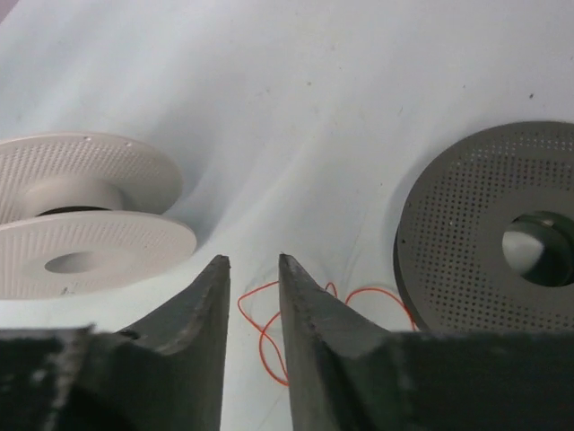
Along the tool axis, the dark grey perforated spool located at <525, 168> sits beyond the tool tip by 12.8 cm.
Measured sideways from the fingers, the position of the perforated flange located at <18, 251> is 16.6 cm to the left.
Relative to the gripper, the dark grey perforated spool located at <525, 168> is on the right.
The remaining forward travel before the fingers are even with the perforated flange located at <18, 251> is 7.0 cm.
